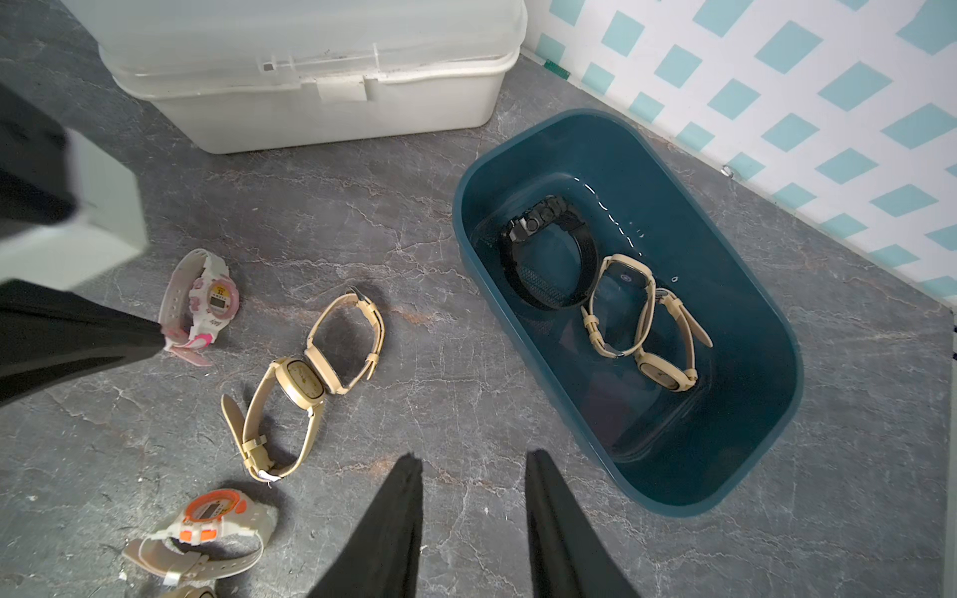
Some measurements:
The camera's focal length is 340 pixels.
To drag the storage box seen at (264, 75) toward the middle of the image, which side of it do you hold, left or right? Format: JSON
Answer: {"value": "right"}
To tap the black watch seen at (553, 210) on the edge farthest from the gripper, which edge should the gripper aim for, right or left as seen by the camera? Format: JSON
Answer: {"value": "right"}
